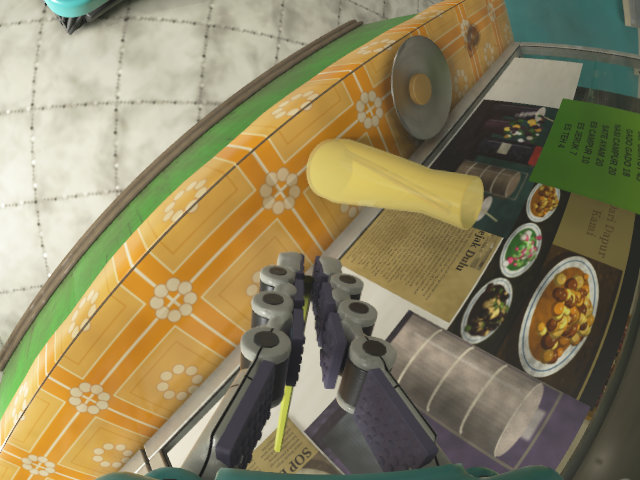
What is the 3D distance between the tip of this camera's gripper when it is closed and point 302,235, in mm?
315

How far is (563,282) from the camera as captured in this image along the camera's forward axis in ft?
0.918

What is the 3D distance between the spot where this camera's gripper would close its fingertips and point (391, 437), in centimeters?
8.7

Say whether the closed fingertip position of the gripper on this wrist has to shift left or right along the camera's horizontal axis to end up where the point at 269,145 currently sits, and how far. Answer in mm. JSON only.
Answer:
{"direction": "left", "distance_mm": 58}

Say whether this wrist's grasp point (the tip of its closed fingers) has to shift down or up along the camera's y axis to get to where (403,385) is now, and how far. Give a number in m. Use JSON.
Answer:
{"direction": "down", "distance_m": 0.130}

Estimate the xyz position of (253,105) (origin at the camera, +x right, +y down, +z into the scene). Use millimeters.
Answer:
(-191, -387, 837)

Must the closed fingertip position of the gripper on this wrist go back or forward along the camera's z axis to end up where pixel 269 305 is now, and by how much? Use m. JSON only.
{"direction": "back", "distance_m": 0.042}

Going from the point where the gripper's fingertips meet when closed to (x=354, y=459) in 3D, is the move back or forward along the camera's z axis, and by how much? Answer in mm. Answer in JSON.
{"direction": "forward", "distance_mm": 119}

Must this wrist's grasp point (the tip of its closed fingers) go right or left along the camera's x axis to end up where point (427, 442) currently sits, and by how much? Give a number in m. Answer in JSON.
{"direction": "right", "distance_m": 0.030}

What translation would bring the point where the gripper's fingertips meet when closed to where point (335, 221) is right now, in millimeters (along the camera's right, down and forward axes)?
(30, -52, 345)

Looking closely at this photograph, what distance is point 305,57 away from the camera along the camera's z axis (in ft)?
3.296

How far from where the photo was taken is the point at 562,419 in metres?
0.195

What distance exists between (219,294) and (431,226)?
0.308 meters

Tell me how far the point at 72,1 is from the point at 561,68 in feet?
4.068

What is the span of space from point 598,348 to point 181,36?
128.5cm

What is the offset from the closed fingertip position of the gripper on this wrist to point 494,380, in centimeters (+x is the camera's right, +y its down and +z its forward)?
(17.8, 11.5, 10.9)

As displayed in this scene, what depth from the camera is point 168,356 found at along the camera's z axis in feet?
1.239

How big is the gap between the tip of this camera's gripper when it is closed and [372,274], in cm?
28.6

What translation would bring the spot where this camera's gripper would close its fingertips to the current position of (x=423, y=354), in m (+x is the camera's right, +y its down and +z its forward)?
(0.118, 0.101, 0.166)

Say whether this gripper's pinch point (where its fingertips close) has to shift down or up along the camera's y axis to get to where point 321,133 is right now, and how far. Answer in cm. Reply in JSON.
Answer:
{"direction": "up", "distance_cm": 17.3}
